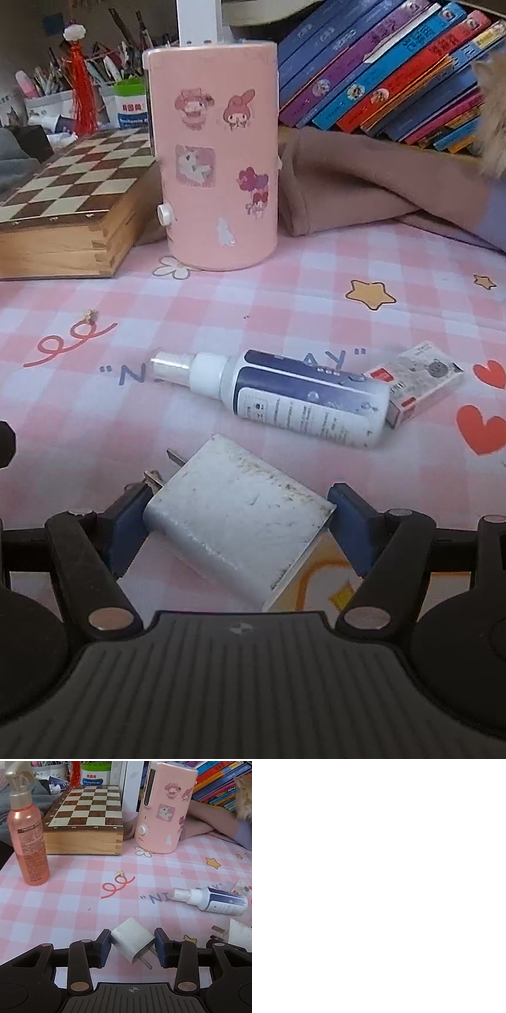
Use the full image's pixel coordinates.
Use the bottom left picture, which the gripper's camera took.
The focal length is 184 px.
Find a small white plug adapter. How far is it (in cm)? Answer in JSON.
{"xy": [132, 939], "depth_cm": 13.8}
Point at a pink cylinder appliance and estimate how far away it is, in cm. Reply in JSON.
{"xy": [164, 810], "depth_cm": 27.3}
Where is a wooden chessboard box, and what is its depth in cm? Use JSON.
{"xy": [85, 822], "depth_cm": 28.7}
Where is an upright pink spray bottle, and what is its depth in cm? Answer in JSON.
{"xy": [26, 829], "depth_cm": 17.9}
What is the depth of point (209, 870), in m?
0.328
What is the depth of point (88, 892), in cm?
24.8
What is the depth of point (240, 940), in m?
0.166
